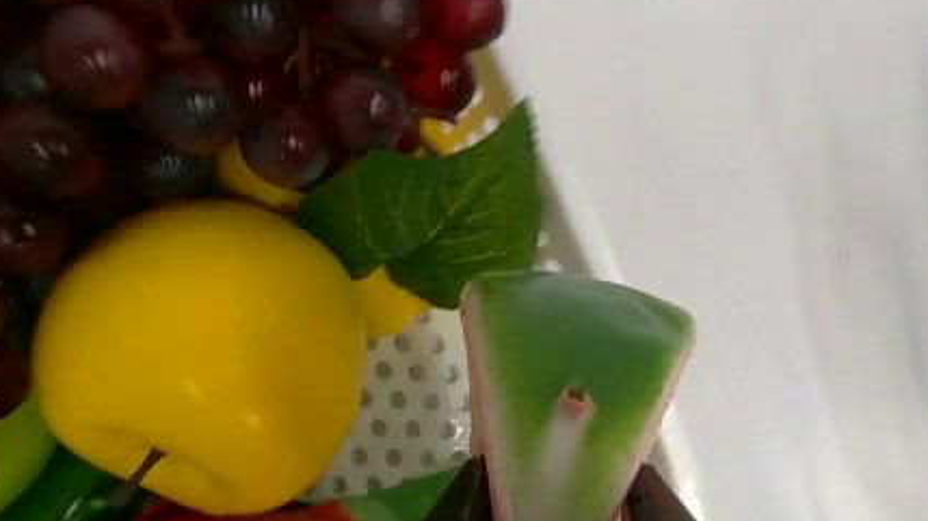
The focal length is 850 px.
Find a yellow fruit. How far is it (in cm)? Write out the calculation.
Position in the image: (200, 357)
Edge pixels: (66, 272), (349, 431)
Apparent size = sqrt((349 - 66)^2 + (431 - 272)^2) = 325 px
Actual size: about 7.5 cm
Distance from the camera = focal length * actual size / apparent size = 850 * 7.5 / 325 = 19.6 cm
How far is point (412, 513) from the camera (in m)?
0.282
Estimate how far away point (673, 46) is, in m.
0.350
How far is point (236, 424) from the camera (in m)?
0.192
